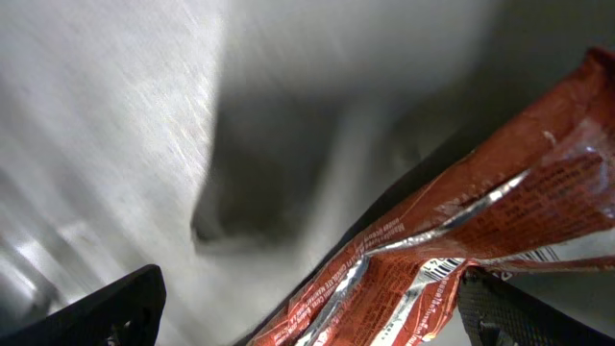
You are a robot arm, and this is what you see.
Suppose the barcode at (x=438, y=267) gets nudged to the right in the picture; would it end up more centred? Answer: No.
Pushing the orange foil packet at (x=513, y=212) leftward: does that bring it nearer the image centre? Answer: Yes.
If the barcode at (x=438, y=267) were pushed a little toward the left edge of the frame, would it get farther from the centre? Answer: No.
